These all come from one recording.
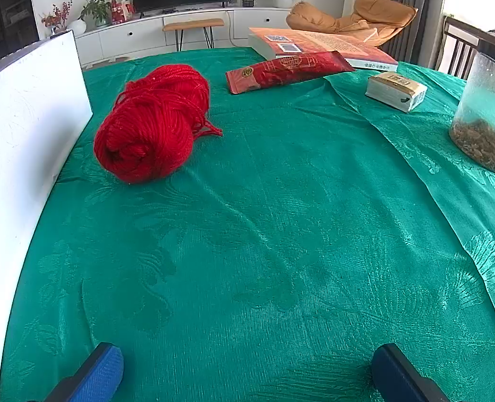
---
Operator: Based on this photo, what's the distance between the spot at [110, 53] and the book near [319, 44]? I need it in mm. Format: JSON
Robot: {"result_mm": 2524}
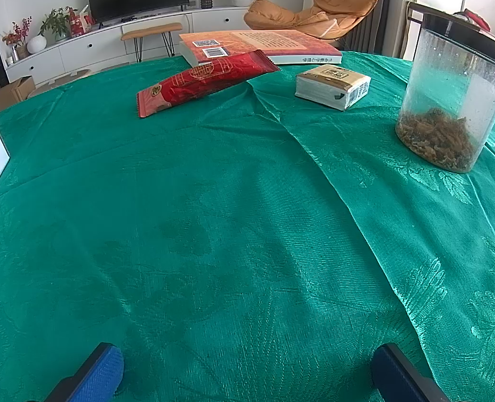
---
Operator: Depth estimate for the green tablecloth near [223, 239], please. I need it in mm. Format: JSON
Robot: {"result_mm": 143}
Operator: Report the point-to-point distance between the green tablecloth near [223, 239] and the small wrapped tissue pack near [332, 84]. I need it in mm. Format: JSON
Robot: {"result_mm": 189}
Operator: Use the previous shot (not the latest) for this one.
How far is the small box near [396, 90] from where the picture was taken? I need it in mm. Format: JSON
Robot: {"result_mm": 270}
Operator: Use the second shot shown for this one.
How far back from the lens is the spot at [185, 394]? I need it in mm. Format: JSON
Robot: {"result_mm": 88}
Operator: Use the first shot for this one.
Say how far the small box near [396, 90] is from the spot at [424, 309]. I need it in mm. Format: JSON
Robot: {"result_mm": 243}
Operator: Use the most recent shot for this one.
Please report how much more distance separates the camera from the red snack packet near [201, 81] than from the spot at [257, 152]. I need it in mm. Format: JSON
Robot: {"result_mm": 51}
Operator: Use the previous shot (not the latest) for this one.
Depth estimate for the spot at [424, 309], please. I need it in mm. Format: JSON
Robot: {"result_mm": 113}
